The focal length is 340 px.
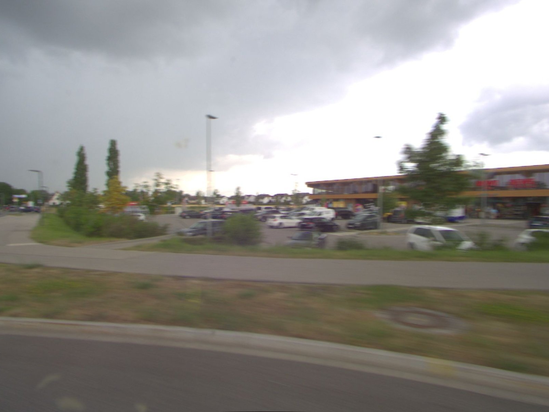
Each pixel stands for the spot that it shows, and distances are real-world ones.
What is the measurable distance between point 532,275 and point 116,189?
31454 millimetres

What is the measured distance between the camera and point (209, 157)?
22.4 meters

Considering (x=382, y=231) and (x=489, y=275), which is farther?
(x=382, y=231)

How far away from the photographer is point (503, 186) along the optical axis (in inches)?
2283

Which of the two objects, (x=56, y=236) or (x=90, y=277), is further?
(x=56, y=236)

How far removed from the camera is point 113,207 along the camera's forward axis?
3102cm

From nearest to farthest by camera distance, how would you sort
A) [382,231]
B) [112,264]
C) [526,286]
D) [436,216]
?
[526,286] → [112,264] → [436,216] → [382,231]

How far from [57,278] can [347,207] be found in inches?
2970

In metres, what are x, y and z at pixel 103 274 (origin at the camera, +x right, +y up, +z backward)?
(-3.71, -1.41, -7.13)

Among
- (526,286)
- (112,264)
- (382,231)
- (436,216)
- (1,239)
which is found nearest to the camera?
(526,286)

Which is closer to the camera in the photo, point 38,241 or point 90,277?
point 90,277

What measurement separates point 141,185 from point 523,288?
63.6 ft

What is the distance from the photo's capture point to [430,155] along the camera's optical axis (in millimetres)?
12756

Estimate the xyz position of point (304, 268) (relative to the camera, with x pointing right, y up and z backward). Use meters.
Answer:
(0.70, -1.43, -8.02)

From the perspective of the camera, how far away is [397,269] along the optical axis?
793 cm

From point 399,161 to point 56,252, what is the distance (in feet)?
43.2

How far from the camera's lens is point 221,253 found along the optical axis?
10.6 m

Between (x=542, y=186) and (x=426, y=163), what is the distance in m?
56.3

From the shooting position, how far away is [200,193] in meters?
64.7

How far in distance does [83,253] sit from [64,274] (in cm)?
356

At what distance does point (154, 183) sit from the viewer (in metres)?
20.9

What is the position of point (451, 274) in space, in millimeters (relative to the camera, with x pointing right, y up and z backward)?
(3791, -1420, -7341)

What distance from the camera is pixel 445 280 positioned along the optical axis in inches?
266
